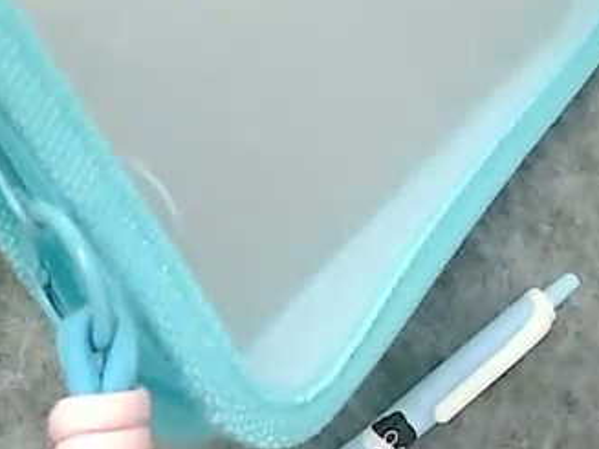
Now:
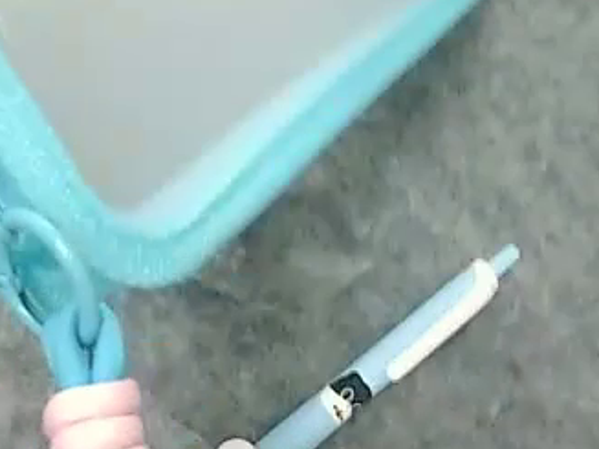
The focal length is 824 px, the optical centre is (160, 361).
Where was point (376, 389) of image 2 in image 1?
[421, 430]
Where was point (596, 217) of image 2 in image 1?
out of view
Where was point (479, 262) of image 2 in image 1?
[534, 292]
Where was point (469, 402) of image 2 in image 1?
[521, 437]
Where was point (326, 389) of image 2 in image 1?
[368, 431]
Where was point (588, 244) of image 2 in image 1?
out of view
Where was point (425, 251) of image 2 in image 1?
[473, 275]
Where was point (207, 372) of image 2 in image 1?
hidden
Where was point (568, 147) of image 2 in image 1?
out of view
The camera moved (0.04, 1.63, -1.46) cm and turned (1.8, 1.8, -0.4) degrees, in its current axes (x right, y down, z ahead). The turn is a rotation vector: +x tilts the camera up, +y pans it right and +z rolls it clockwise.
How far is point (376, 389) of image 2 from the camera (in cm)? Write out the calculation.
Match in image 1: (421, 430)
Lens distortion: small
With the camera's turn undone = (421, 430) rotated by (-1.8, -1.8, 0.4) degrees = (393, 457)
Parallax in y = 457 − 389 = 68 px
Pixels from centre = 457 − 361 = 96 px
Depth = (focal length × move down − pixels from centre × move ahead) ÷ parallax = (824 × 1.63 − 96 × (-1.46)) ÷ 68 = (1343.12 − (-140.16)) ÷ 68 = 1483.28 ÷ 68 = 21.8 cm
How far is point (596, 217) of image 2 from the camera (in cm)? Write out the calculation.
Match in image 1: out of view, so can't triangulate
Depth by eye ≈ 25.8 cm
